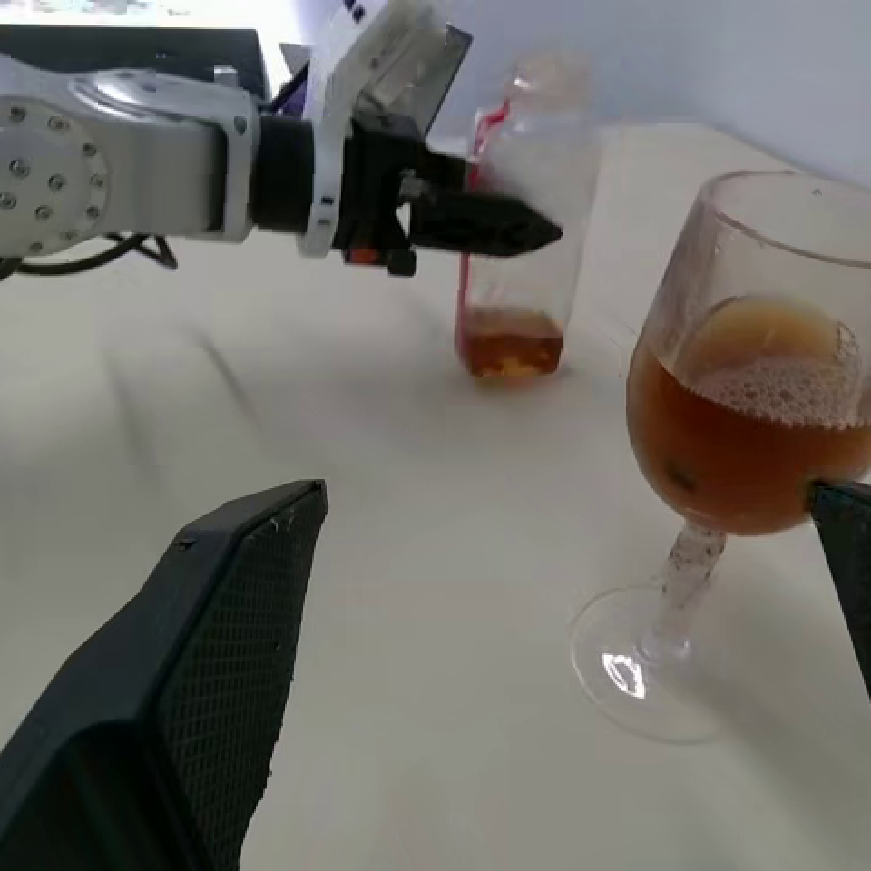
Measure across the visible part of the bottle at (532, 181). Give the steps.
Real size ~ 16.3 cm
Edges: (510, 378), (548, 52)
Size in pixels = sqrt((548 - 510)**2 + (378 - 52)**2) = 328 px
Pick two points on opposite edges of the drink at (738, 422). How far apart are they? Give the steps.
Real size ~ 6.1 cm
Edges: (639, 463), (859, 373)
Size in pixels = sqrt((859 - 639)**2 + (463 - 373)**2) = 238 px
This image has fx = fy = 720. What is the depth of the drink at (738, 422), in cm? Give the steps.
Depth = focal length * real size / size in pixels = 720 * 6.1 / 238 = 18.5 cm
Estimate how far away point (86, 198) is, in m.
0.266
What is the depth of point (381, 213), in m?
0.320
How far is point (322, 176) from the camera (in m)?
0.297
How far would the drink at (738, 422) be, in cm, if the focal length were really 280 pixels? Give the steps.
Depth = focal length * real size / size in pixels = 280 * 6.1 / 238 = 7.2 cm
